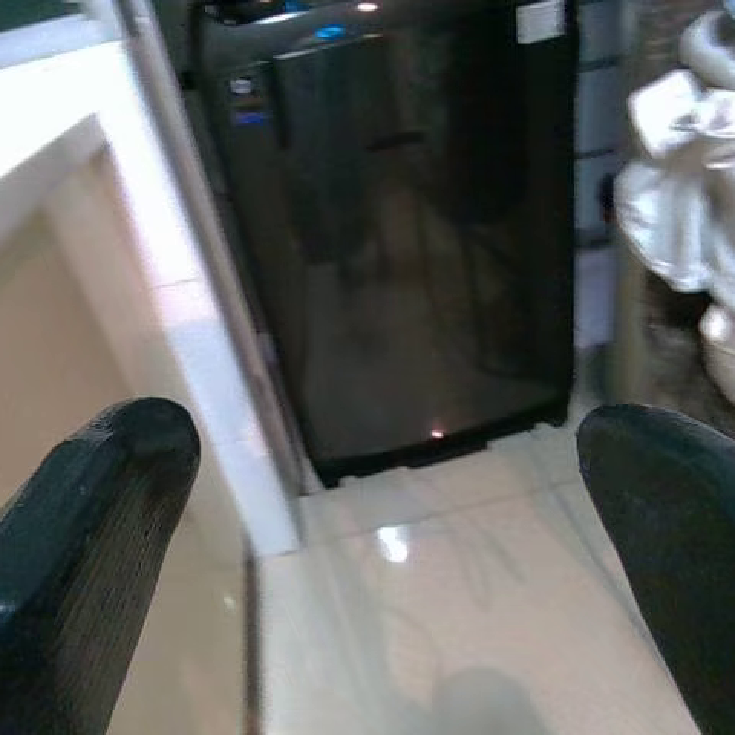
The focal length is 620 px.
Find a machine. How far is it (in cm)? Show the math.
Location: (411, 244)
Edges: (230, 243), (573, 243)
Size in the image = 573 - 230 = 343 px
Physical size ≈ 58.4 cm
Distance = focal length · physical size / size in the image = 620 · 58.4 / 343 = 105.6 cm
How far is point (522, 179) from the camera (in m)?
0.999
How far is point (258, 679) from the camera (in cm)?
89.8
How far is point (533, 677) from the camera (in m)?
0.843
